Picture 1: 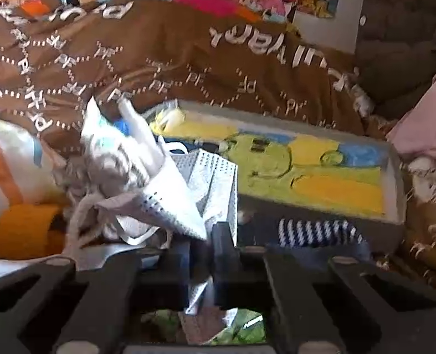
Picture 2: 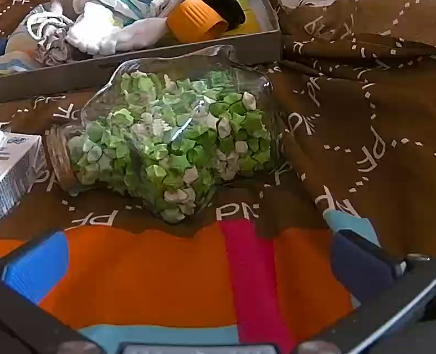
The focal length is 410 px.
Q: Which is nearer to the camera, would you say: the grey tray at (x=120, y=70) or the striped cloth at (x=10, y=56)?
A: The grey tray
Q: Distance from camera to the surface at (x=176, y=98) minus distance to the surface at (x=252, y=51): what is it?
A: -0.121 meters
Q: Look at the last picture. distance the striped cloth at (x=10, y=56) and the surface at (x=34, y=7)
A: 0.242 meters
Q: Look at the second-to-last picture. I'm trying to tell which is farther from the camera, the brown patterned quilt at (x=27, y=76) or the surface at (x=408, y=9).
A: The surface at (x=408, y=9)
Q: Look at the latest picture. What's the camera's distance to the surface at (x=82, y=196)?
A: 0.296 meters
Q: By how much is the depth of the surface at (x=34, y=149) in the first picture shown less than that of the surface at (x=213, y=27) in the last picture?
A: 0.115 meters
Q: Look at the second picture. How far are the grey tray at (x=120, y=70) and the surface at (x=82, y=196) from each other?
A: 0.106 meters
